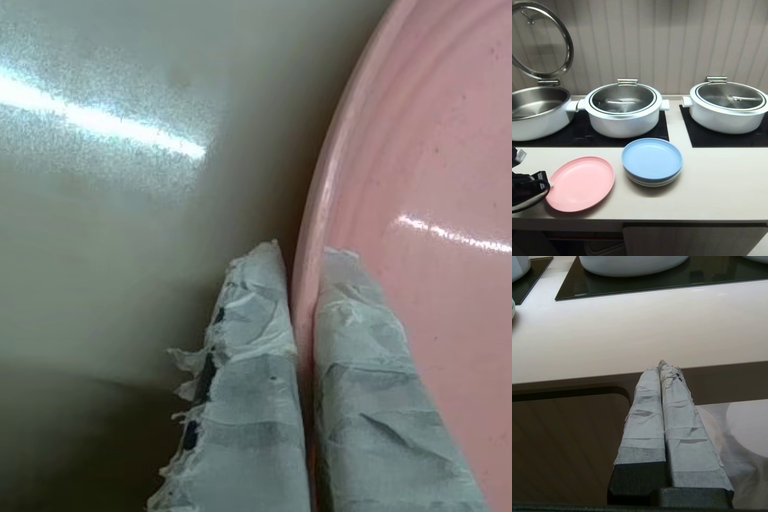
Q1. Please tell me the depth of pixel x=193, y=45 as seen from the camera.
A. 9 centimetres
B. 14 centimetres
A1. B. 14 centimetres

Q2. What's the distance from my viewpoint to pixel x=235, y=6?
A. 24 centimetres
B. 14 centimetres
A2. B. 14 centimetres

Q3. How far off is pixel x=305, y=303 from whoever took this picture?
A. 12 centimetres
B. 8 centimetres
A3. A. 12 centimetres

